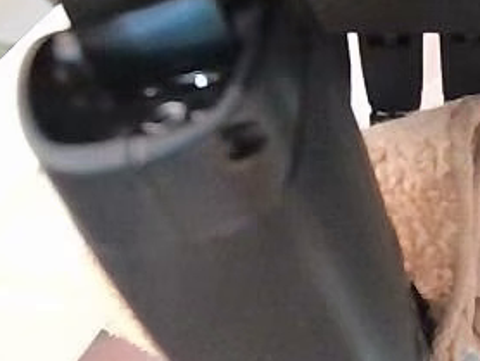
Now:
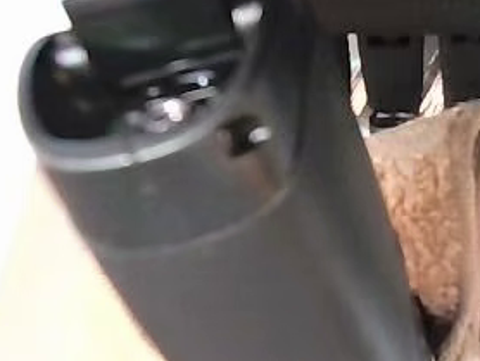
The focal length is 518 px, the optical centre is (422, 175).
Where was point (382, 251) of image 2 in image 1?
on the gripper
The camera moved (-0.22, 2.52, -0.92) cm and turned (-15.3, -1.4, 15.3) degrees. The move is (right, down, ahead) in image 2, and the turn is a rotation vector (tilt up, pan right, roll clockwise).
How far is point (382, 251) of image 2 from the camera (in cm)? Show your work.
In image 1: it moves with the camera, so can't triangulate
Estimated depth ~ 7.0 cm
